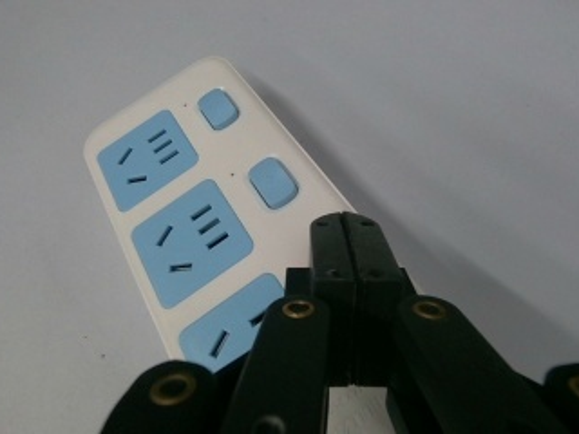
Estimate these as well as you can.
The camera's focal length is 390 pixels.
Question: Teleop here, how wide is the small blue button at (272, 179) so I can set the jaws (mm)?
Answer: 12 millimetres.

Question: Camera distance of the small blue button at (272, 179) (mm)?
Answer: 128 millimetres.

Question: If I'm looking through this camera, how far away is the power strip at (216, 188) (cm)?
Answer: 13.3 centimetres.

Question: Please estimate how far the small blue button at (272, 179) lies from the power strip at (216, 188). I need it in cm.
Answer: 2.0 centimetres.

